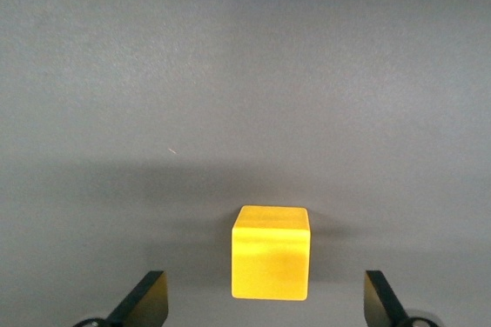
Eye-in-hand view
Prompt: I'm wondering whether the yellow block is less wide than 80 mm.
(1) Yes
(2) No
Response: 1

Prompt: Quick one: depth of the yellow block?
(1) 212 mm
(2) 353 mm
(3) 128 mm
(4) 588 mm
Response: 1

